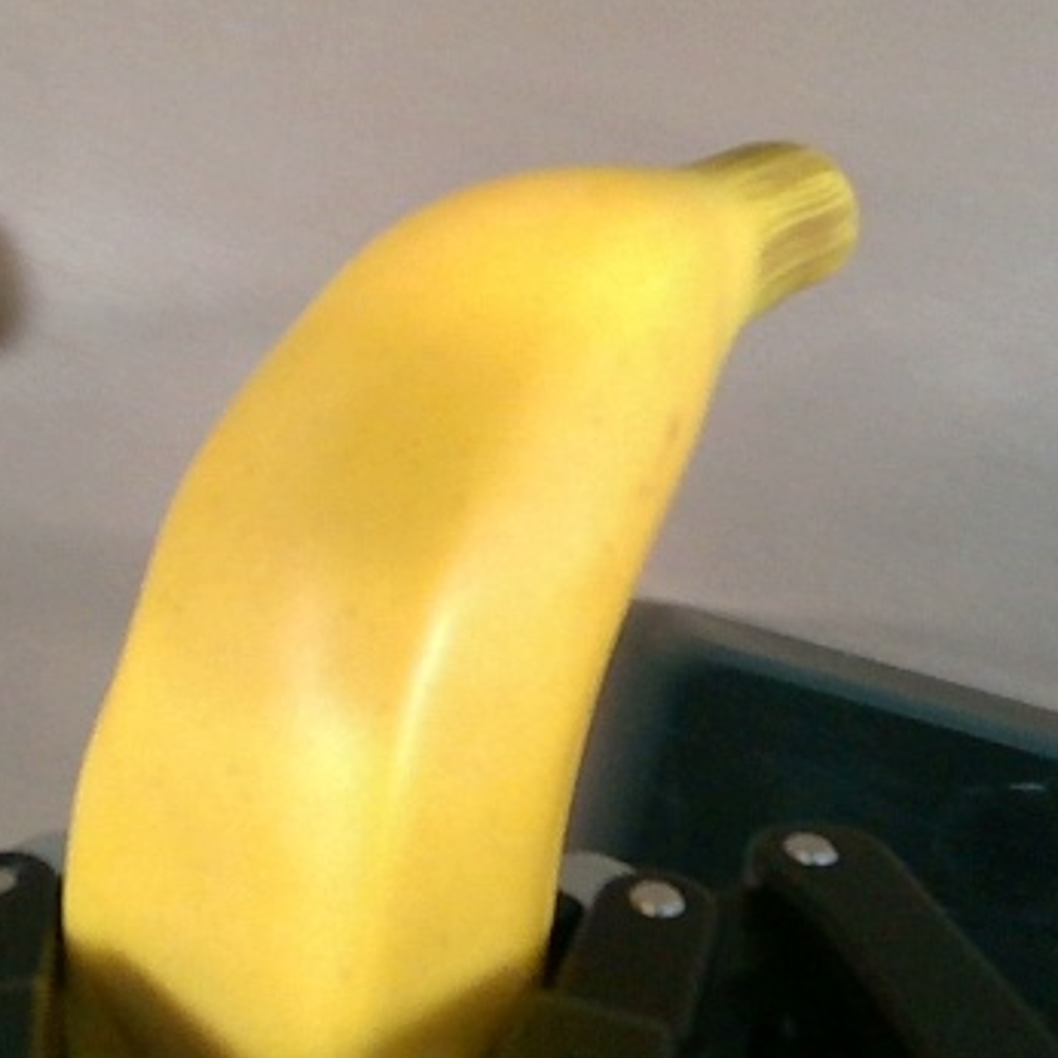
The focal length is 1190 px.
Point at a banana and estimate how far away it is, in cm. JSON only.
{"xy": [328, 775], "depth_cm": 9.1}
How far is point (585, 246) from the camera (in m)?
0.115
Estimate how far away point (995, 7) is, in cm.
35.3
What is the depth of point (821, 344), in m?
0.359
